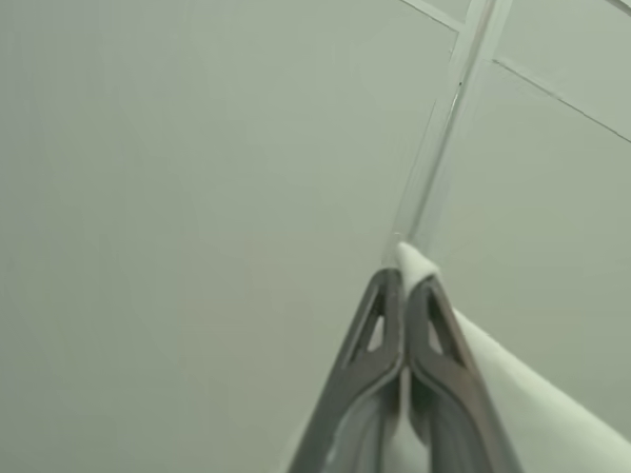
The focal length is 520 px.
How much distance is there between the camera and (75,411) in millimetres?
658

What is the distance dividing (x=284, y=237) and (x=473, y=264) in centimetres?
30.9

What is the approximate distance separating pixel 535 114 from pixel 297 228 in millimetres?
468

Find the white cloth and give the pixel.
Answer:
[550, 444]

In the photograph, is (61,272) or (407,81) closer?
(61,272)

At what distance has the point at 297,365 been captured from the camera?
28.56 inches

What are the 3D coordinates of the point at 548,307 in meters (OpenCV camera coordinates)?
(0.399, 0.120, 0.837)

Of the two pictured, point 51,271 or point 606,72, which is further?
point 606,72

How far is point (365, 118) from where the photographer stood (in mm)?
784

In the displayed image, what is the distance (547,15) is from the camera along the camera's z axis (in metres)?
0.876

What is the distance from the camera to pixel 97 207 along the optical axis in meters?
0.686

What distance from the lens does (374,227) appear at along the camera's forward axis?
2.528 ft

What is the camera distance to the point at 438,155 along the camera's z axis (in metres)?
0.811

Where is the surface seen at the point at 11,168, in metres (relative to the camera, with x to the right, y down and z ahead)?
(-0.366, -0.082, 0.669)

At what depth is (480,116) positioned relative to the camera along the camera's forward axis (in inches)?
32.83

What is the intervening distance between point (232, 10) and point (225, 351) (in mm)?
475

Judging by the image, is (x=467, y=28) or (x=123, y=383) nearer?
(x=123, y=383)

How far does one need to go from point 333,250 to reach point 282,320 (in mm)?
124
